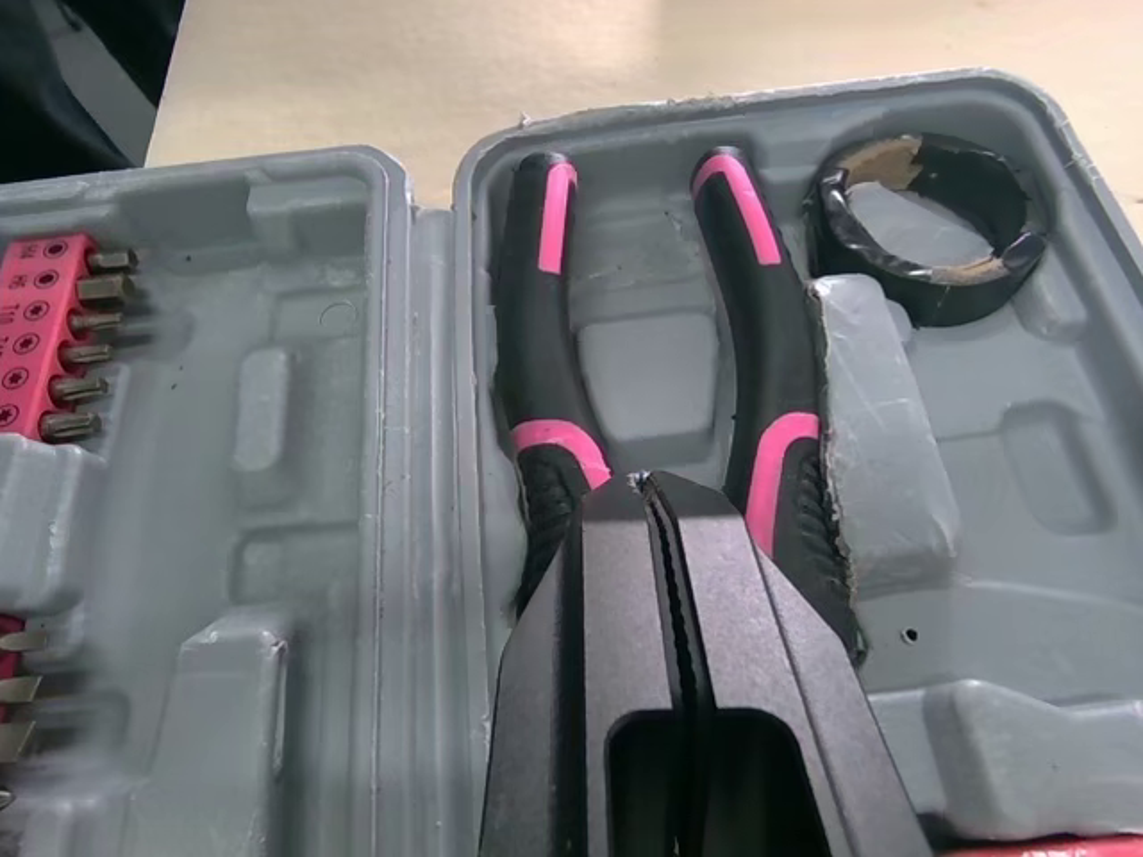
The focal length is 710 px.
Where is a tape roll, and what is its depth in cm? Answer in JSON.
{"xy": [947, 170], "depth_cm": 14.6}
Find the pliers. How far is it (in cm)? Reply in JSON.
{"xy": [775, 486], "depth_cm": 10.8}
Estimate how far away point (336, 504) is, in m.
0.125
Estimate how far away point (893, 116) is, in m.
0.143
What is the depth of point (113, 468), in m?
0.131
